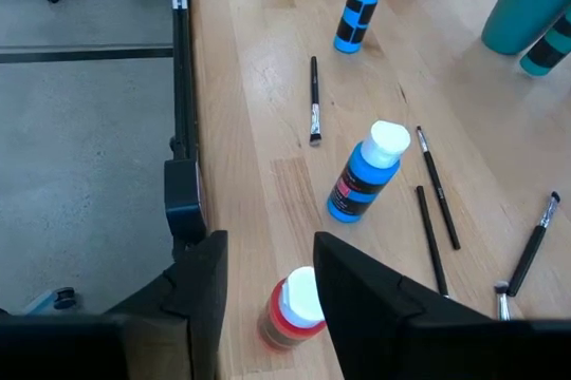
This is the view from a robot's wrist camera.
[request] How far left or right of the fingertips is the blue bottle @ <348, 40> in millimeters?
[reply] 117 to the right
[request] Relative to the claw's center line in the wrist camera, how far up or down is the blue bottle @ <348, 40> in millimeters?
[reply] 77 up
